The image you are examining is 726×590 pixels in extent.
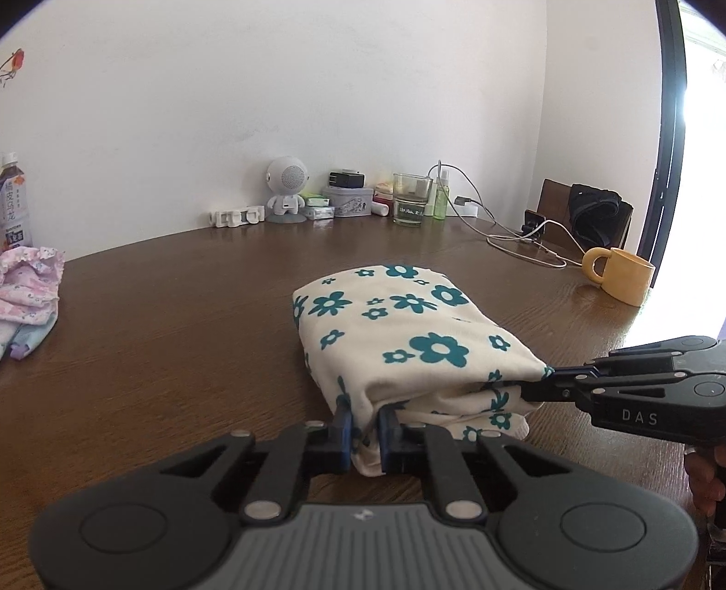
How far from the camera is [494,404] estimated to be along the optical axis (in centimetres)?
16.4

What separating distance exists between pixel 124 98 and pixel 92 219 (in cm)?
21.9

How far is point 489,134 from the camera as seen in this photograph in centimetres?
110.4

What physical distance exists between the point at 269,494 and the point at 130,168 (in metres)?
0.625

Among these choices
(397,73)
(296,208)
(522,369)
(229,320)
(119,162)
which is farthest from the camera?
(397,73)

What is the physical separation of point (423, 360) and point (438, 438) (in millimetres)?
65

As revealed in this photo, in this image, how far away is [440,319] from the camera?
0.189 metres

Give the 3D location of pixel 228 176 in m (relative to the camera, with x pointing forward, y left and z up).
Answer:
(0.611, 0.263, 0.238)

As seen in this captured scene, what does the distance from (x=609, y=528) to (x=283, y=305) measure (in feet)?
1.042

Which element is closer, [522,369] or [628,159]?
[522,369]

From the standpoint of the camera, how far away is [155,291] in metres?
0.340

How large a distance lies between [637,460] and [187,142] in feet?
2.457

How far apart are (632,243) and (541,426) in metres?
1.497

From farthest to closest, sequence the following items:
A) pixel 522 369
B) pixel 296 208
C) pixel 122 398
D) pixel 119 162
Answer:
pixel 296 208 → pixel 119 162 → pixel 122 398 → pixel 522 369

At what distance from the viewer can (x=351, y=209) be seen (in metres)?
0.744

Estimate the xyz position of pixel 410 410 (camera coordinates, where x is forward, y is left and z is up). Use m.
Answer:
(0.151, -0.022, -0.053)

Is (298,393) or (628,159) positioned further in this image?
(628,159)

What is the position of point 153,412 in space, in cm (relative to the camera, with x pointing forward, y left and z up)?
(18.0, 13.5, -7.2)

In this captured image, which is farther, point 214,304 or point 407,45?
point 407,45

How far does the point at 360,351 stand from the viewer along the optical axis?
16.3 centimetres

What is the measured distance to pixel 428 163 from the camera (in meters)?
0.961

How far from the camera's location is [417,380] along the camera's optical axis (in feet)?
0.477

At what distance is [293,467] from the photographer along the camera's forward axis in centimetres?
7.2
